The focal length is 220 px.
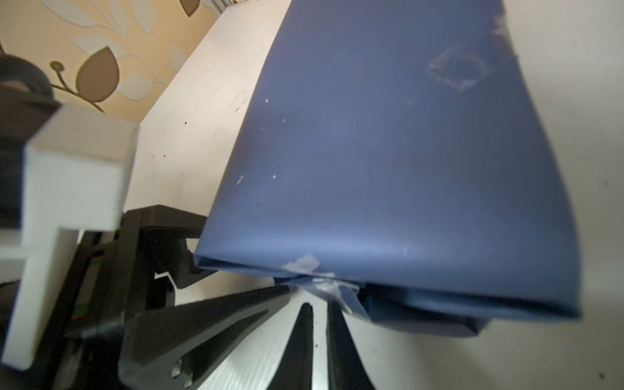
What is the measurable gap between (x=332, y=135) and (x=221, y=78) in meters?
0.37

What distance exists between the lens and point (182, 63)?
56.2cm

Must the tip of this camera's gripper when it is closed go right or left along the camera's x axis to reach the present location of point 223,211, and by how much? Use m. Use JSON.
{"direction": "left", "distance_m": 0.043}

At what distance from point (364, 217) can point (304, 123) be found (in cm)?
5.4

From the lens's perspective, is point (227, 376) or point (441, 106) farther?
point (227, 376)

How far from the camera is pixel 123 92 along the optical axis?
492 mm

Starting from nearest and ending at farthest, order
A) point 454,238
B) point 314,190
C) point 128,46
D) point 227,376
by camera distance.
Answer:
1. point 454,238
2. point 314,190
3. point 227,376
4. point 128,46

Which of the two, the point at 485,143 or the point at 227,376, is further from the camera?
the point at 227,376

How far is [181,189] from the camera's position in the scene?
11.13 inches

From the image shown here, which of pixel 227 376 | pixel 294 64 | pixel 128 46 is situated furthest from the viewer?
pixel 128 46

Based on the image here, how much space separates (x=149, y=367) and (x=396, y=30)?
184 millimetres

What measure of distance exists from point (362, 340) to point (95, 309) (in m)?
0.13

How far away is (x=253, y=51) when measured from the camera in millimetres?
360

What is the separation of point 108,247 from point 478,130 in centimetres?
17.9

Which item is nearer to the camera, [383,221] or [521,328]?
[383,221]

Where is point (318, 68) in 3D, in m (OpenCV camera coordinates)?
(-0.001, -0.064, 0.122)

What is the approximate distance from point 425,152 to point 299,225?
0.167ft

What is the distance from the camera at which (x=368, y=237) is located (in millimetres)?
70

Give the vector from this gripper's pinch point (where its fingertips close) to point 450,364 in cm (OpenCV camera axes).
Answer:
(6.4, 2.9, 1.1)

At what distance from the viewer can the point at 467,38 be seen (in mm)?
101

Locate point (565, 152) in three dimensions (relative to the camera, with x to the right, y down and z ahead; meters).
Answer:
(0.134, -0.019, 0.118)

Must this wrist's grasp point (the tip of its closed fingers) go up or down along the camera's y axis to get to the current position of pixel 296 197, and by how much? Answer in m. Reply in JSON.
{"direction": "up", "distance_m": 0.048}

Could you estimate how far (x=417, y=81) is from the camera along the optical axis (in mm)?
96

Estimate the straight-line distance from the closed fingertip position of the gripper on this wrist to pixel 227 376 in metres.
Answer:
0.11

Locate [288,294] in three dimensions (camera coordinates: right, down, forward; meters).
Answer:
(-0.020, 0.063, 0.139)

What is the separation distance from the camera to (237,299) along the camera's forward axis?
0.387ft

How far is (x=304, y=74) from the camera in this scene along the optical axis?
124 millimetres
